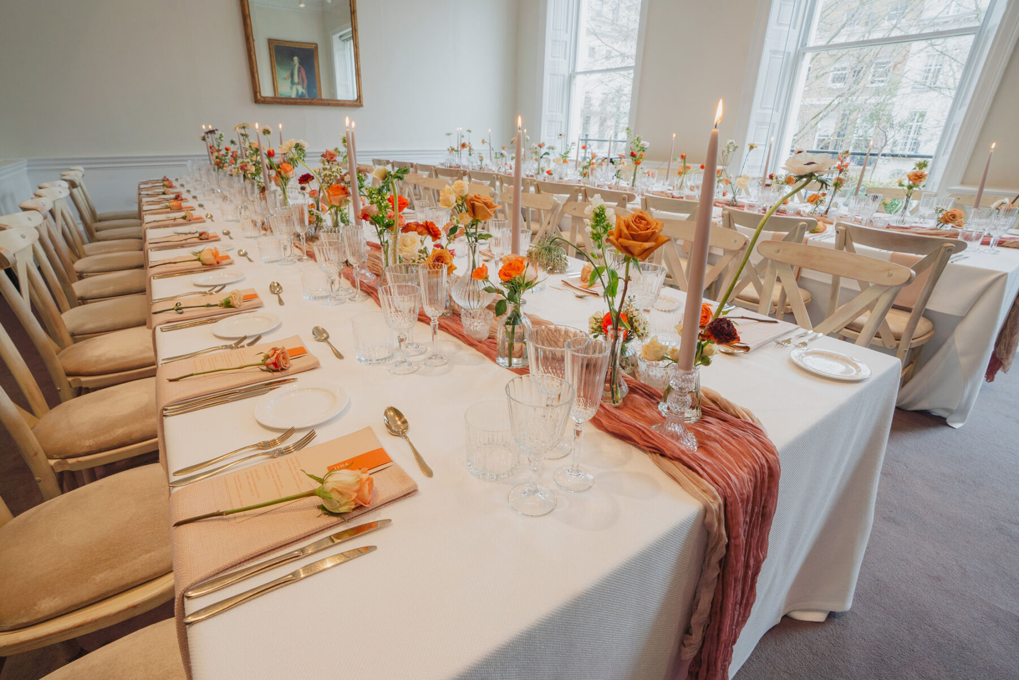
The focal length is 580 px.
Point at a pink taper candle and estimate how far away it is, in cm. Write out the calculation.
Position in the image: (699, 254)
Edges: (685, 370), (719, 99)
Apparent size = √((719 − 685)² + (370 − 99)²) = 273 px
Physical size ≈ 29.0 cm
Depth = focal length × physical size / apparent size = 580 × 29.0 / 273 = 61.6 cm
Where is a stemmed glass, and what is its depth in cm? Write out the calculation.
Position in the image: (585, 400)
Edges: (573, 491), (589, 338)
Apparent size = √((589 − 573)² + (491 − 338)²) = 154 px
Physical size ≈ 17.3 cm
Depth = focal length × physical size / apparent size = 580 × 17.3 / 154 = 65.2 cm
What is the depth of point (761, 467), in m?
0.68
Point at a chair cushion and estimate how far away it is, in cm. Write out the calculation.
Position in the image: (100, 420)
Edges: (39, 441), (155, 402)
Apparent size = √((155 − 39)² + (441 − 402)²) = 122 px
Physical size ≈ 23.3 cm
Depth = focal length × physical size / apparent size = 580 × 23.3 / 122 = 110.8 cm
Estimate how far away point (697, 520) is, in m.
0.62
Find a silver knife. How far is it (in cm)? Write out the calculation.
Position in the image: (282, 559)
Edges: (184, 595), (390, 520)
Apparent size = √((390 − 184)² + (595 − 520)²) = 219 px
Physical size ≈ 20.2 cm
Depth = focal length × physical size / apparent size = 580 × 20.2 / 219 = 53.5 cm
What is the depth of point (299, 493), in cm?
61.7
